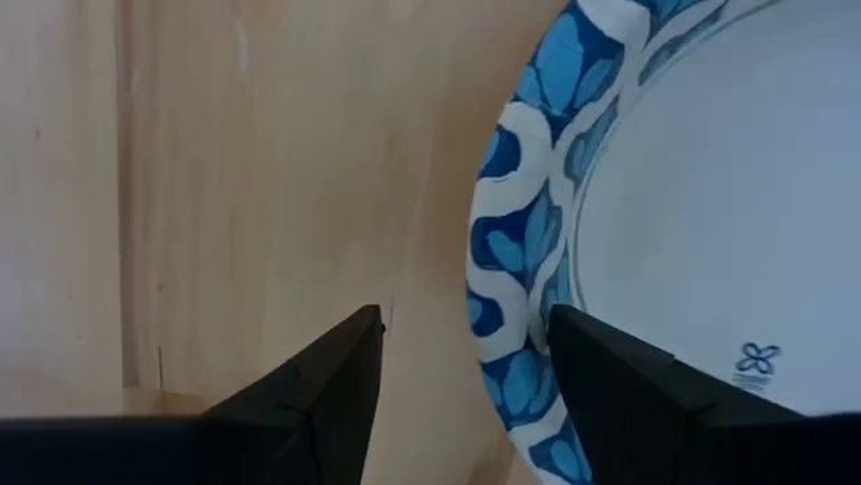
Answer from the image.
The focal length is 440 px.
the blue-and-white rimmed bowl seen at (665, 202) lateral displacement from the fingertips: right 2.3 inches
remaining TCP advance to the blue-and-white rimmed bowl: 1.1 inches
